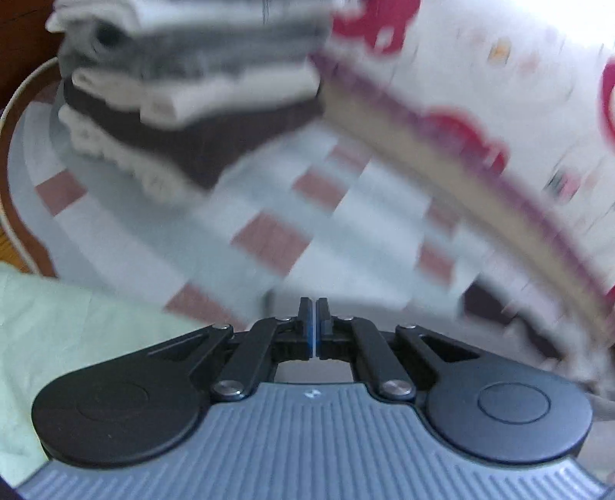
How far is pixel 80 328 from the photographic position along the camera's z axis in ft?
0.520

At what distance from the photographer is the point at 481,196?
0.512 m

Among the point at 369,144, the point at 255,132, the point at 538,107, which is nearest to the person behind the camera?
the point at 255,132

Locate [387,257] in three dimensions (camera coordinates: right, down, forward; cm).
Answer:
(9.7, 2.0, 37.1)

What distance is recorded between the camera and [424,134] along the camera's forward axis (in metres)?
0.501

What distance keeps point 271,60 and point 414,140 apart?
0.352 metres

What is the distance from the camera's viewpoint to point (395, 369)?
6.7 cm

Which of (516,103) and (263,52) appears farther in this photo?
(516,103)

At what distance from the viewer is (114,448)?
0.116 ft

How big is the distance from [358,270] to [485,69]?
0.428 m

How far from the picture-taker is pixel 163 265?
247 millimetres

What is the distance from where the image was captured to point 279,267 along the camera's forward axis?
0.298 meters

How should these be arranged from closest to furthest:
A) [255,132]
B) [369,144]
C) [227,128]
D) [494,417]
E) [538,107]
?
[494,417], [227,128], [255,132], [538,107], [369,144]

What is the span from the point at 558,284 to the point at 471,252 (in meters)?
0.329

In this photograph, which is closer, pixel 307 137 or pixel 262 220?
pixel 262 220

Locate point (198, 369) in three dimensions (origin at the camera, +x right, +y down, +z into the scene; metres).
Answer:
(-0.031, 0.034, 0.068)

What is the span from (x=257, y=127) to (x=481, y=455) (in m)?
0.322

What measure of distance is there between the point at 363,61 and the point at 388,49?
0.054m

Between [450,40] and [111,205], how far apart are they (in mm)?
577

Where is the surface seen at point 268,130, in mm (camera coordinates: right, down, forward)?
(-53, -132, 323)

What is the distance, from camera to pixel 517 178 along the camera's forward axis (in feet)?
1.492

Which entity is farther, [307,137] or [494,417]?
[307,137]

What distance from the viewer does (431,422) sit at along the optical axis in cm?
5.0
